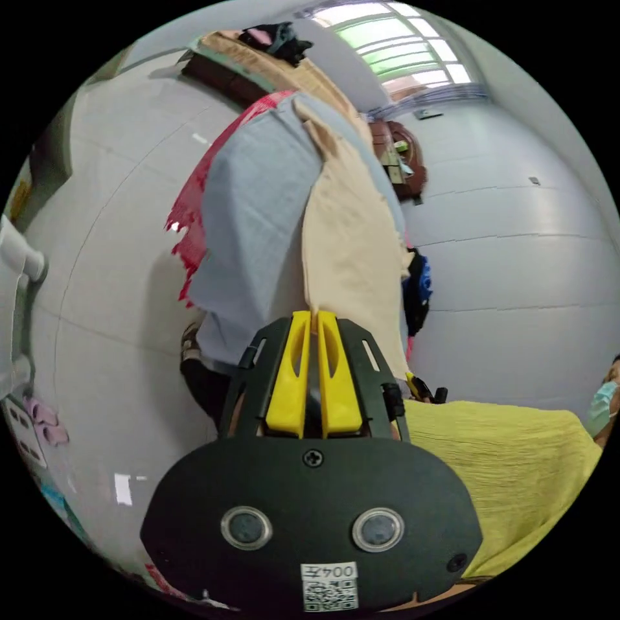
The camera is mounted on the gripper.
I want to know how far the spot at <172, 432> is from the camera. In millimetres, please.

796

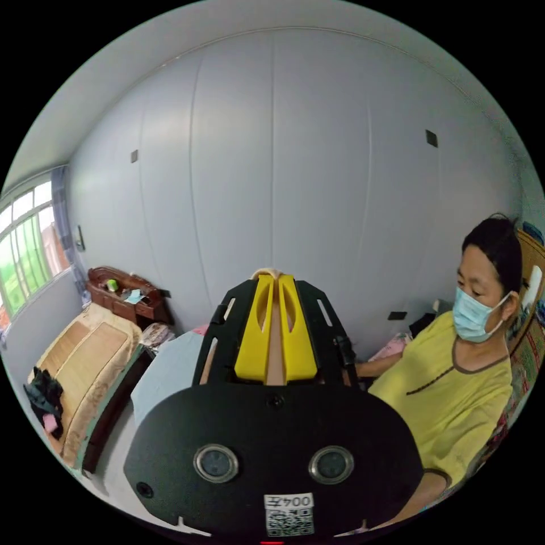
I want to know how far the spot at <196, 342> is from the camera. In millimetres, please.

1176

